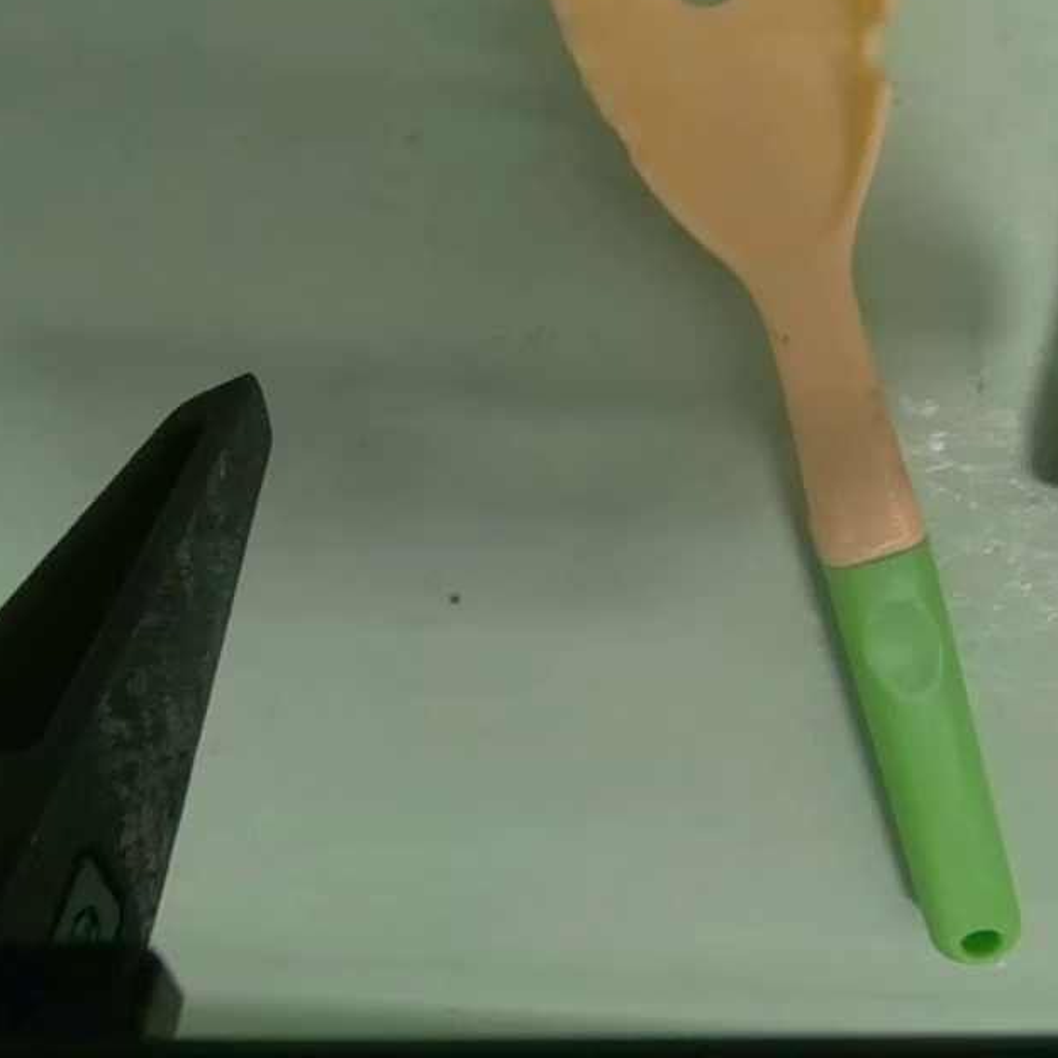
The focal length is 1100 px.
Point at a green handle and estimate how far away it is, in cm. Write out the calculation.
Location: (892, 614)
Opposite edges: (881, 772), (979, 746)
Span in the image = sqrt((979 - 881)^2 + (772 - 746)^2) = 101 px
Physical span: about 1.4 cm
Distance = focal length * physical span / span in the image = 1100 * 1.4 / 101 = 15.2 cm
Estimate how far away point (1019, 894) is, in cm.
17.5
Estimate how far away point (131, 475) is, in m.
0.099
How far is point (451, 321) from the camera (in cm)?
14.4
